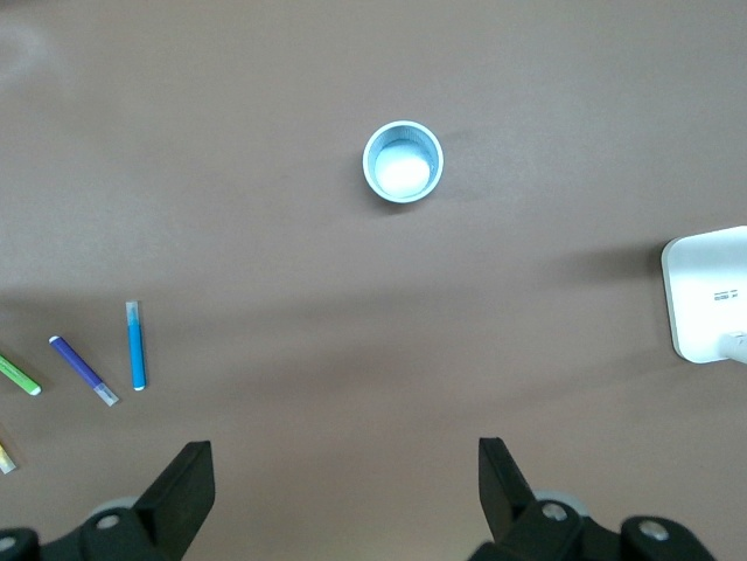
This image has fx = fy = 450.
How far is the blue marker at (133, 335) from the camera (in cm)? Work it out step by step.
Real span ≈ 13.1 cm
Opposite edges: (130, 300), (140, 389)
Apparent span = √((140 - 130)² + (389 - 300)²) = 90 px
Distance from the camera = focal length · real span / apparent span = 450 · 13.1 / 90 = 65.5 cm
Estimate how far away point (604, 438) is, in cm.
62.8
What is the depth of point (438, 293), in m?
0.618
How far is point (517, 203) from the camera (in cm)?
59.5
